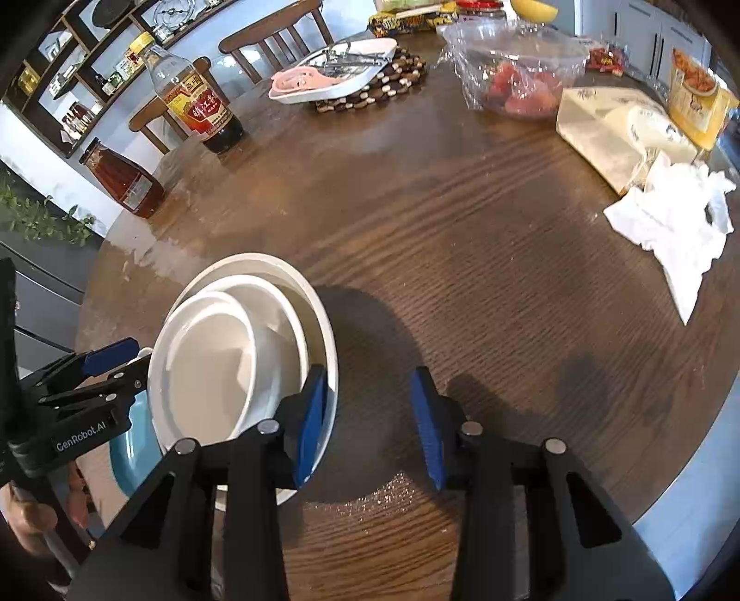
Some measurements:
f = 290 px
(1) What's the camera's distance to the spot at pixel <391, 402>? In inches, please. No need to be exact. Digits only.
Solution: 6
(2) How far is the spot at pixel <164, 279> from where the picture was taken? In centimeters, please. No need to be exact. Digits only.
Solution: 27
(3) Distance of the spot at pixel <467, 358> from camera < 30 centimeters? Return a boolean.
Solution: true
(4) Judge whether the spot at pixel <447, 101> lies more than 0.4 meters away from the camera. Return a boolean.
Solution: false
